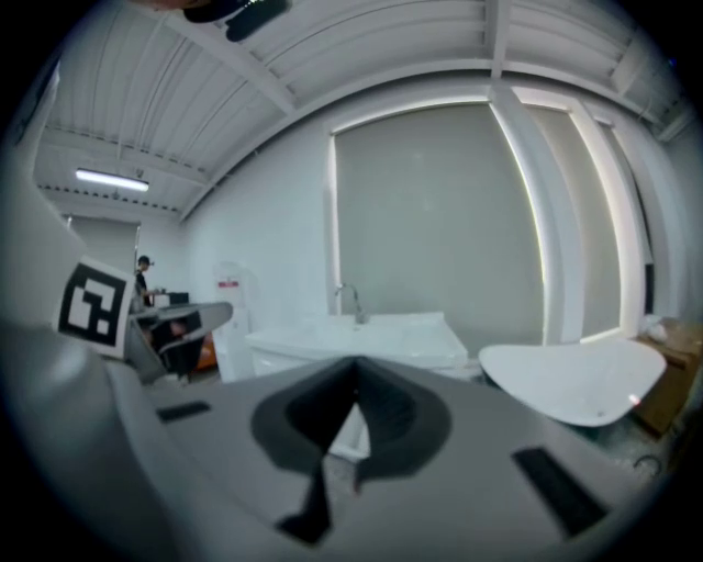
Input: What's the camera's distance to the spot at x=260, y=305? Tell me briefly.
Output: It's about 146.6cm away.
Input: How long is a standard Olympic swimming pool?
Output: An Olympic swimming pool is 50 meters long.
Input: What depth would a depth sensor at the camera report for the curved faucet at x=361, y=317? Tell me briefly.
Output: Depth: 100.8cm.
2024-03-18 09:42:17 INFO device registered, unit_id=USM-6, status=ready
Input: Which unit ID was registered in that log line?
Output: USM-6
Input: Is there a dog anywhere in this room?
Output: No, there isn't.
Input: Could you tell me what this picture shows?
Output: A fisheye view past a dark gripper shows a white room with a sink and faucet, tall covered windows, a black-and-white square marker, and a person in the background.
